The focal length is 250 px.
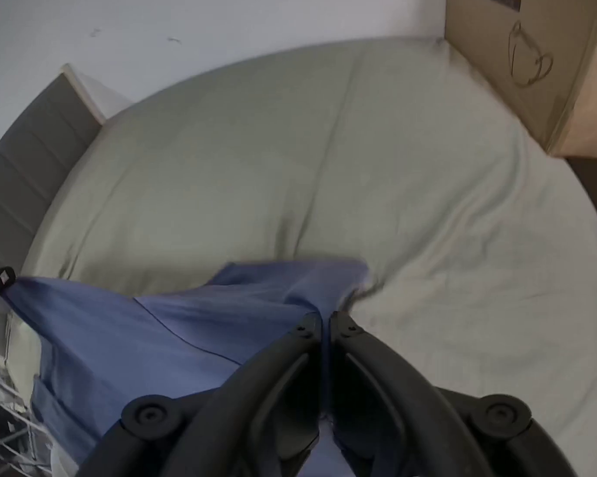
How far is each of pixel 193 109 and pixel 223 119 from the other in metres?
0.158

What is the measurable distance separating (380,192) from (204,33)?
0.815 m

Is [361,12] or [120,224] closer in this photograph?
[120,224]

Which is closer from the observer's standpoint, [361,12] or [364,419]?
[364,419]

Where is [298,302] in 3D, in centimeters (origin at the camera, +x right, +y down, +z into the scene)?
(-0.1, 5.0, 19.1)

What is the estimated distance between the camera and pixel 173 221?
0.365 metres

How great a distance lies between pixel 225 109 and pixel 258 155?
22.5 cm

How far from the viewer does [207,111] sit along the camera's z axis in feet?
1.729

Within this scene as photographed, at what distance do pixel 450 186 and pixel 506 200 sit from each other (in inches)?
3.23

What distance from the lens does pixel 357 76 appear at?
17.76 inches

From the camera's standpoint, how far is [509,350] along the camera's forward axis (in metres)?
0.171

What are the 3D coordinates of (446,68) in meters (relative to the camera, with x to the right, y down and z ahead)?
(0.343, -0.398, 0.413)

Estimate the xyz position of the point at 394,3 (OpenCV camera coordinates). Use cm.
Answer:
(27.2, -70.3, 46.6)

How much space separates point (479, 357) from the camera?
18.1 cm

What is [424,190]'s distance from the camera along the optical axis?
28.0 cm

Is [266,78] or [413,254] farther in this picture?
[266,78]

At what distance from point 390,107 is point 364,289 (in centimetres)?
32.4

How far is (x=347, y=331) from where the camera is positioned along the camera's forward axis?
93 mm

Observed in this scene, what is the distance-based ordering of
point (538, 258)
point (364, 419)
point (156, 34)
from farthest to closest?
point (156, 34) > point (538, 258) > point (364, 419)

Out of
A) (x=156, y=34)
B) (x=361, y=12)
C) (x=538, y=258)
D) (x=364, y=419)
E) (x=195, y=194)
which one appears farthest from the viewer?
(x=156, y=34)

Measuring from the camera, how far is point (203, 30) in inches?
23.18

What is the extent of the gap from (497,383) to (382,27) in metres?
0.898

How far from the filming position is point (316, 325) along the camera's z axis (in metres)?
0.101
